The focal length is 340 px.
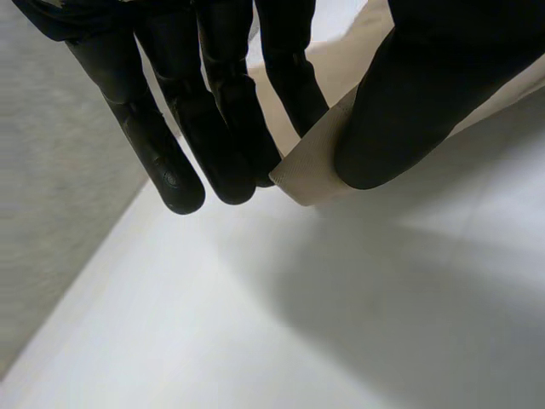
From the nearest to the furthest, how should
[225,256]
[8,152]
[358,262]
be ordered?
[358,262] → [225,256] → [8,152]

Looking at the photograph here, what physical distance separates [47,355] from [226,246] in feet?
1.084

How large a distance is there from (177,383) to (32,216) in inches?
15.20

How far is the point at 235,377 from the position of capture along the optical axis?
246 mm

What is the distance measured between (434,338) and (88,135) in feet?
1.800

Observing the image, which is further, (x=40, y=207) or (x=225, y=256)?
(x=40, y=207)

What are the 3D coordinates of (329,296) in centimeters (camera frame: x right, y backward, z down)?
(4.0, -24.1, 6.4)

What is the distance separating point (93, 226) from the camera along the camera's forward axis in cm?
55.0

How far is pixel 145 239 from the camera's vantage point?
47.0cm

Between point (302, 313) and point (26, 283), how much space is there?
0.482 m

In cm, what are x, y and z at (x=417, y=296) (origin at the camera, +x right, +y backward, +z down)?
(8.9, -20.6, 5.5)

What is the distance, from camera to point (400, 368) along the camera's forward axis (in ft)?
0.607

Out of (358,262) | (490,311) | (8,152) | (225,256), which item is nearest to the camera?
(490,311)

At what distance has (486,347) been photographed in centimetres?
17.1

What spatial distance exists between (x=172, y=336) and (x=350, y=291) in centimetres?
18.2

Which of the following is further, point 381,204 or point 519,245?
point 381,204

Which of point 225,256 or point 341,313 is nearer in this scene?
point 341,313

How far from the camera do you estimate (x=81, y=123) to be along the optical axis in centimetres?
52.1

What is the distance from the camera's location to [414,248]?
0.226m

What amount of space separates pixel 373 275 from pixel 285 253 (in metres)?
0.084

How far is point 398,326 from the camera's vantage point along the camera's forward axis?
0.658ft

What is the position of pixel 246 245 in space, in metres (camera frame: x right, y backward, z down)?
(-0.026, -0.326, 0.037)

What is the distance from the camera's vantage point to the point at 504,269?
0.612 feet
